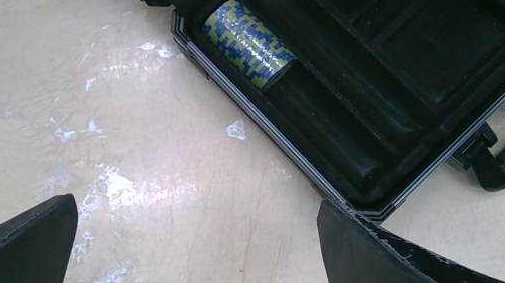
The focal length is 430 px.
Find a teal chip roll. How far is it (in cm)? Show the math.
Location: (255, 51)
Opposite edges: (216, 10), (280, 76)
Apparent size = √((280 - 216)² + (76 - 10)²) = 92 px
True size ≈ 7.0 cm
Depth = focal length · true size / apparent size = 430 · 7.0 / 92 = 32.7 cm
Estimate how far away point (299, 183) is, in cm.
35.3
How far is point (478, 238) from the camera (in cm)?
33.8
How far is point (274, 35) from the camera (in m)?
0.330
